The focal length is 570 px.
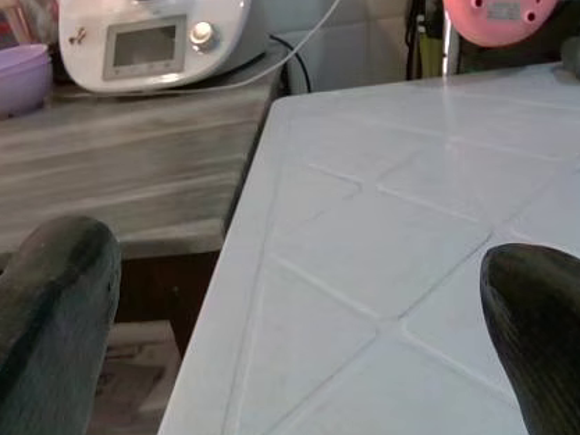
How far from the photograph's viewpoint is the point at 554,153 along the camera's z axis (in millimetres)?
423

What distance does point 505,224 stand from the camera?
33.9cm

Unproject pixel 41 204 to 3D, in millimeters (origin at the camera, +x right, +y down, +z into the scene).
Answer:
(-215, -11, 480)

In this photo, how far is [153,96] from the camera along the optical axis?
0.77 m

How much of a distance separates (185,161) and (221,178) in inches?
2.66

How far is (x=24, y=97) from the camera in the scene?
0.80 m

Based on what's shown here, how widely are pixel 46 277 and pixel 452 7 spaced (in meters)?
0.58

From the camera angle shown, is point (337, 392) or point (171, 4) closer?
point (337, 392)

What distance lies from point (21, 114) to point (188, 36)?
279 millimetres

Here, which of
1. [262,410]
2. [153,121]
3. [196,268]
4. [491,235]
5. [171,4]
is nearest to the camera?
[262,410]

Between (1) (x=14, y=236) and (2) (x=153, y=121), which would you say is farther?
(2) (x=153, y=121)

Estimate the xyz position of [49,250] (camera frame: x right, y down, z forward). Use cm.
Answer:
(-3.6, 0.5, 8.3)

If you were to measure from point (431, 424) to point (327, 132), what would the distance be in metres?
0.37

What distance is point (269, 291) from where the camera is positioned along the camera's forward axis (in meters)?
0.31

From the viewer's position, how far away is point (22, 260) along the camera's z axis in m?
0.08

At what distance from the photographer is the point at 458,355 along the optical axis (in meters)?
0.24

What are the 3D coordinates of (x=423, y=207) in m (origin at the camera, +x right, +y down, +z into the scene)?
(0.087, -0.007, 0.373)

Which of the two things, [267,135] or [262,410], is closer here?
[262,410]

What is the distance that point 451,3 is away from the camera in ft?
1.90

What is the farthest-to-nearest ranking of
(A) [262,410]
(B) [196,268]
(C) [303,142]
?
(C) [303,142], (B) [196,268], (A) [262,410]

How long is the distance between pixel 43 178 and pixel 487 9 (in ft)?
1.54

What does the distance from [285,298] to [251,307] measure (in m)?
0.02

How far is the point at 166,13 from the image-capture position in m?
0.77
